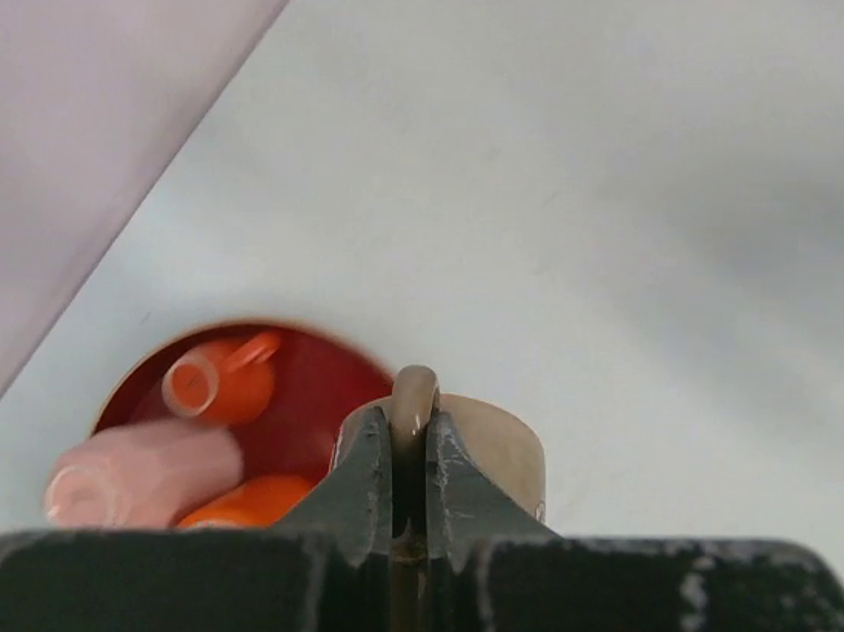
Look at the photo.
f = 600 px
> Is the orange mug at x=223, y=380 too wide for a parallel gripper with a 4 inches stroke? Answer yes or no.
no
> Right or left: which way would the orange mug need to move to be horizontally centred in the frame?
right
